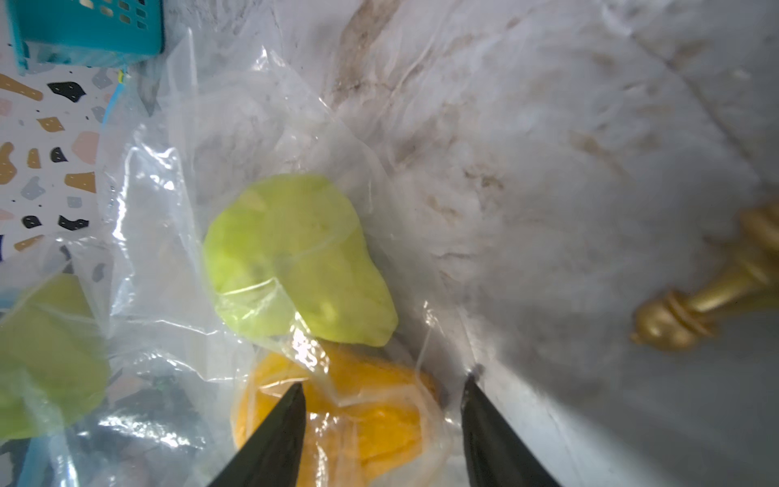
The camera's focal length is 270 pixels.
what's the in-plane offset to the small gold pawn from the tool tip's line
A rough figure will do. 7 cm right, 4 cm up
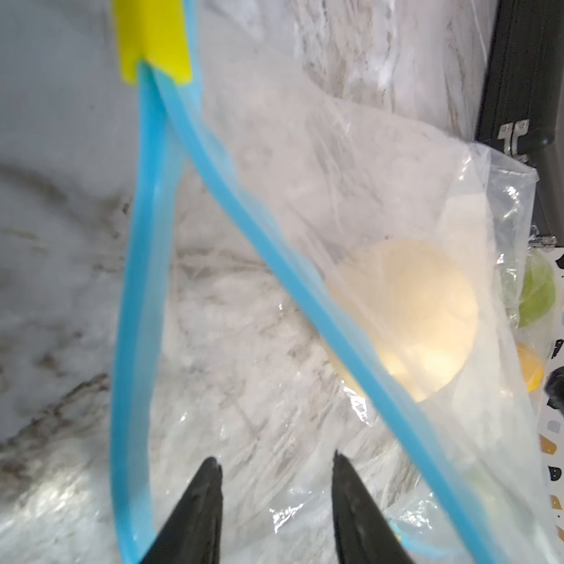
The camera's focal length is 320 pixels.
what's the in-plane offset to the black case @ (536, 100) from the tool tip's line
A rough figure will do. 24 cm right, 10 cm up
